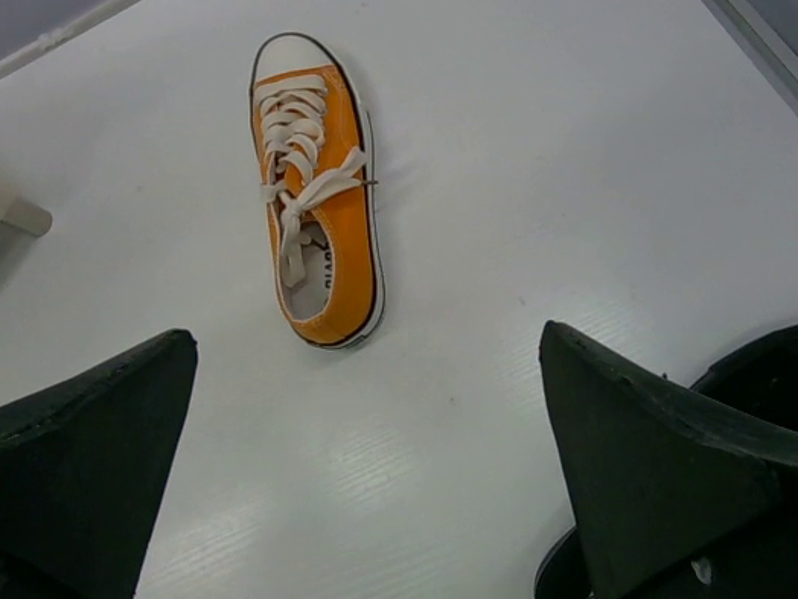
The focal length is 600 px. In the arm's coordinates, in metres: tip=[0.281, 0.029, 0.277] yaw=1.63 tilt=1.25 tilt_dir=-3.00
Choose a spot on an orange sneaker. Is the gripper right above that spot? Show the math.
Orange sneaker: pixel (311, 122)
Where the gripper would land: (483, 434)
Error right in the image ≈ -0.094 m
Error up in the image ≈ 0.202 m
Image right, in the arm's axes = (cos(yaw), sin(yaw)) = (cos(1.63), sin(1.63)) = (-0.059, 0.998)
Image up, in the arm's axes = (-sin(yaw), cos(yaw)) = (-0.998, -0.059)
Move = error right · image right + error up · image up = -0.094 · (-0.059, 0.998) + 0.202 · (-0.998, -0.059) = (-0.196, -0.106) m
Target = tip + move = (0.281, 0.029) + (-0.196, -0.106) = (0.085, -0.077) m
Distance to move = √((-0.196)² + (-0.106)²) = 0.223 m
Lined up (within 0.02 m)? 0.223 ≥ 0.02, so no
